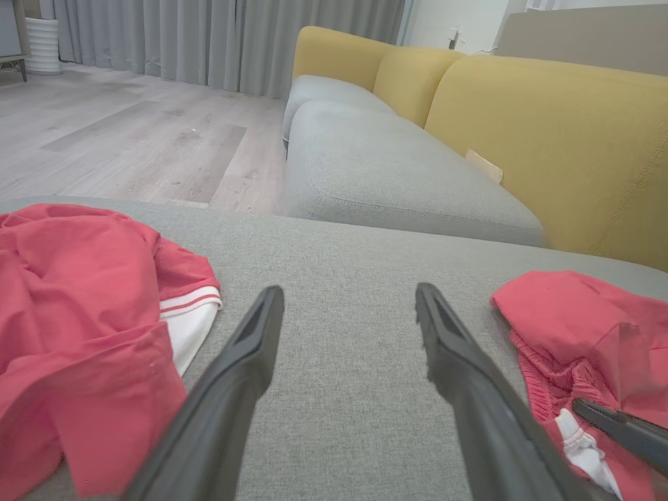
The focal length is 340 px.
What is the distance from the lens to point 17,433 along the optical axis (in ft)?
0.423

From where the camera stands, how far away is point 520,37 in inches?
58.22

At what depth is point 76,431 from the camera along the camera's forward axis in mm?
124

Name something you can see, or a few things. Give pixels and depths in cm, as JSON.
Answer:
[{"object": "shorts", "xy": [618, 334], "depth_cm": 22.3}, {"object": "yellow-backed sofa", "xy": [598, 139], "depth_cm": 69.0}]

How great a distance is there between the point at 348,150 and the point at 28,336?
739mm

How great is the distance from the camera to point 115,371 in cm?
11.7

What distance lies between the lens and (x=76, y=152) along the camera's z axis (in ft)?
4.674

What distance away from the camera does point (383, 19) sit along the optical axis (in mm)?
3246

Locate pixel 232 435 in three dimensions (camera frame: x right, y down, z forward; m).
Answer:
(-0.020, 0.036, 0.065)

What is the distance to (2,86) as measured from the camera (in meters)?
2.061

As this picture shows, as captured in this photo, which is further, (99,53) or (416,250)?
(99,53)

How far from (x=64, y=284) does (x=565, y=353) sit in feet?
1.074

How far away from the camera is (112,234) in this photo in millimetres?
246

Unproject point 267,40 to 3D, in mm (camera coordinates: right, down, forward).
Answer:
(-615, -1956, 3243)

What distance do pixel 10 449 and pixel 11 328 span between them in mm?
63

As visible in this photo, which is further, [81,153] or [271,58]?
[271,58]

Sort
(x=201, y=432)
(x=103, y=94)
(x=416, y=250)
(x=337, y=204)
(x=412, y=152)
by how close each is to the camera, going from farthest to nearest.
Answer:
(x=103, y=94)
(x=412, y=152)
(x=337, y=204)
(x=416, y=250)
(x=201, y=432)

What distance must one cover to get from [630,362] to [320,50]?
2.851 metres
